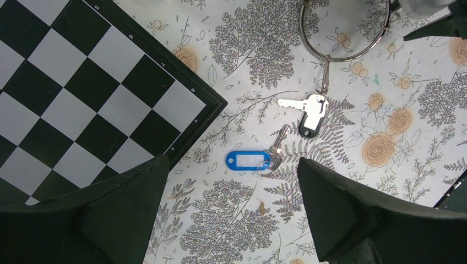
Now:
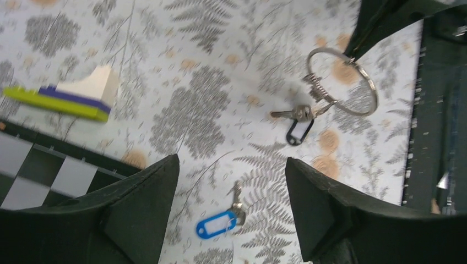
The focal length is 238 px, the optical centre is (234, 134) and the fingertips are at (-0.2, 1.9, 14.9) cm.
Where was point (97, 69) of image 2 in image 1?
out of view
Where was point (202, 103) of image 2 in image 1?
[286, 20]
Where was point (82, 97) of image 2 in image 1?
out of view
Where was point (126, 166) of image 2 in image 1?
[177, 63]
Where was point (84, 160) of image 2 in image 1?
[131, 38]
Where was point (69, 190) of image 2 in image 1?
[107, 67]
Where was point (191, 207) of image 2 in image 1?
[230, 133]
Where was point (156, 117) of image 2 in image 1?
[226, 16]
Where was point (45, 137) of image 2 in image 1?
out of view
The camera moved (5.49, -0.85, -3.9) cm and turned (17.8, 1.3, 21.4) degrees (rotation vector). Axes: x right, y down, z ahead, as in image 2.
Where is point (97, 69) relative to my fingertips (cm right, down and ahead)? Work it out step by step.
In image 1: out of view, so can't triangulate
Depth by eye ≈ 26.1 cm
Right of the camera ≈ -15.3 cm
Down from the camera ≈ -7.3 cm
Offset = (right, down, depth) - fingertips = (-15.3, -7.3, 26.1) - (-0.2, 1.9, 14.9) = (-15.1, -9.2, 11.2) cm
Between the fingers? no
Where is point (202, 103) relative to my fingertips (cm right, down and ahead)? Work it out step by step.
In image 1: (286, 20)
Lens distortion: small
With the camera's turn undone = (286, 20) rotated by (-17.8, -1.3, -21.4) degrees = (248, 91)
Parallax in x = 248 - 202 = 46 px
Pixels from centre = 248 - 234 = 14 px
Depth = (focal length × move right - pixels from centre × move ahead) / parallax = (238 × 5.49 - 14 × (-3.9)) / 46 = (1306.62 - (-54.6)) / 46 = 1361.22 / 46 = 29.6 cm
Right of the camera = (x - centre x) × depth / focal length = (202 - 234) × 29.6 / 238 = -4.0 cm
Down from the camera = (y - centre y) × depth / focal length = (103 - 134) × 29.6 / 238 = -3.9 cm
Offset = (right, down, depth) - fingertips = (-4.0, -3.9, 29.6) - (-0.2, 1.9, 14.9) = (-3.8, -5.8, 14.7) cm
Between the fingers? no
